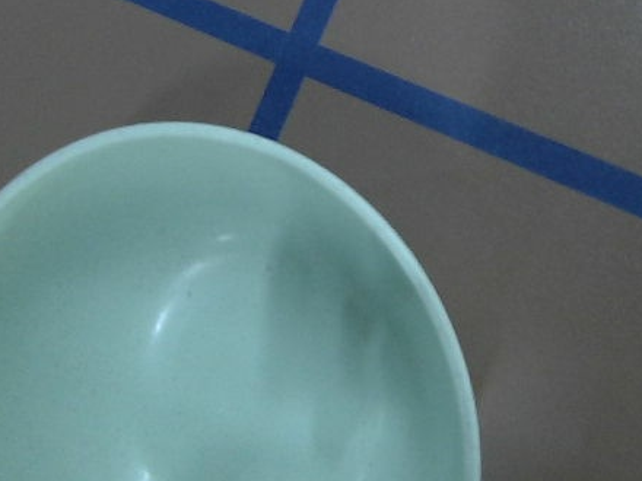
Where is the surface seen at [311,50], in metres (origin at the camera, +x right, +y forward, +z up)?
(-0.003, 0.199, 0.057)

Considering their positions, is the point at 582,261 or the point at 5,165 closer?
the point at 582,261

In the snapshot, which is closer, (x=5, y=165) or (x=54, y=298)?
(x=54, y=298)

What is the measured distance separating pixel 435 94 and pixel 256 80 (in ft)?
0.180

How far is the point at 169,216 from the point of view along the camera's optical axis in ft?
0.584

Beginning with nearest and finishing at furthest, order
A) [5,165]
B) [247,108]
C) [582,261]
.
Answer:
[582,261] < [247,108] < [5,165]

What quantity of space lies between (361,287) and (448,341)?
0.124 ft

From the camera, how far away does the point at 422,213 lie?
0.190 metres

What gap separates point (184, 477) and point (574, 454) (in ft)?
0.350

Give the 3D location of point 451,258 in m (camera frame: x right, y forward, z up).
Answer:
(0.037, 0.188, -0.005)

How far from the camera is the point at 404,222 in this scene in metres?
0.192

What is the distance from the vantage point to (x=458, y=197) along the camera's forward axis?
187 mm

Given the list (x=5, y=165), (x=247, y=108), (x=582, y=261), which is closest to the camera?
(x=582, y=261)

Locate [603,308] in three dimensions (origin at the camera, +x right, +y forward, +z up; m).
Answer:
(0.076, 0.177, -0.018)

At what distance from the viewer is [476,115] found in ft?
0.607

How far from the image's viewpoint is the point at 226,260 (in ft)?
0.625

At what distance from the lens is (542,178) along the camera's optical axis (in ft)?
0.592

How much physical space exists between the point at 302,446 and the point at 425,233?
0.067m

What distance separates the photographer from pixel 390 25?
192 mm

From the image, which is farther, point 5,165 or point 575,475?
point 5,165

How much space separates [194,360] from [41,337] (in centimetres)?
4.0

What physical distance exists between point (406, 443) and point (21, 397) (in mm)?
99

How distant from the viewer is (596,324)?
177mm
